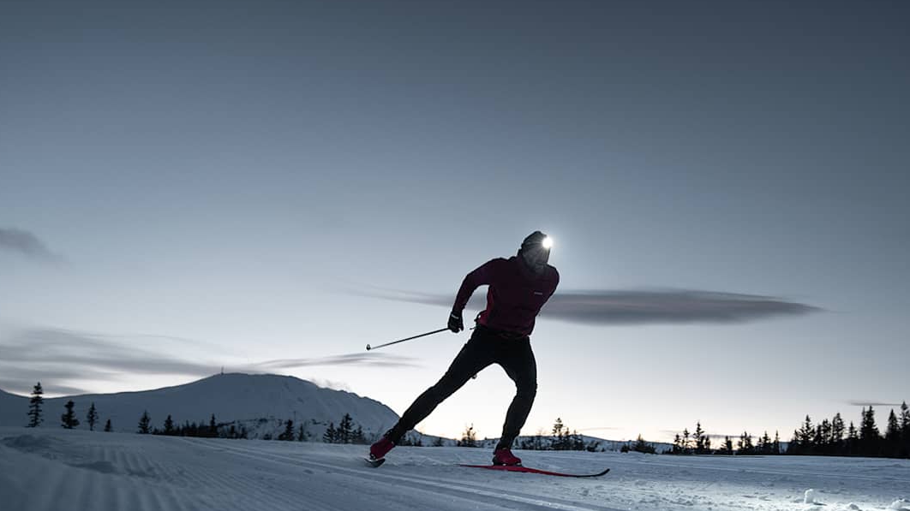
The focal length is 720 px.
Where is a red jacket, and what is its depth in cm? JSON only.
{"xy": [508, 294], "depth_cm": 485.5}
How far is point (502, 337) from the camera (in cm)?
490.5
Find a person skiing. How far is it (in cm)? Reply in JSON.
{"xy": [493, 341], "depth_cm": 490.0}
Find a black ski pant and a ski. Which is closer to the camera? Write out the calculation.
Black ski pant: pixel (469, 368), depth: about 491.3 cm
Ski: pixel (533, 471), depth: about 426.6 cm
Compare the depths: 426.6 < 491.3
Answer: ski
